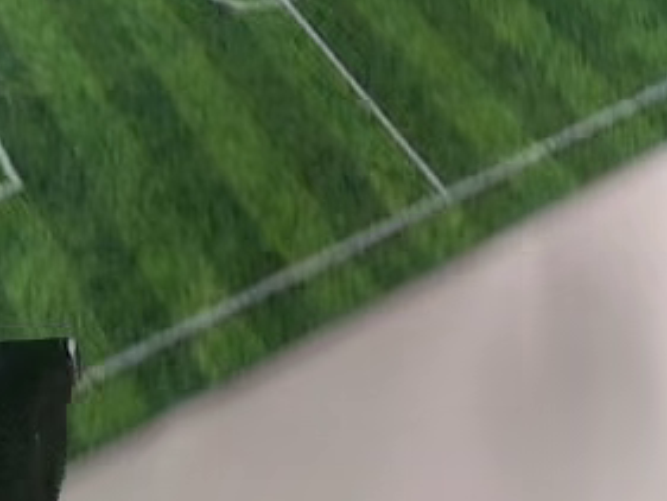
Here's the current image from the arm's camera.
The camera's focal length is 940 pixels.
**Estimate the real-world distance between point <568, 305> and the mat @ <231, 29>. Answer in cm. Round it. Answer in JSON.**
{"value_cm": 10}

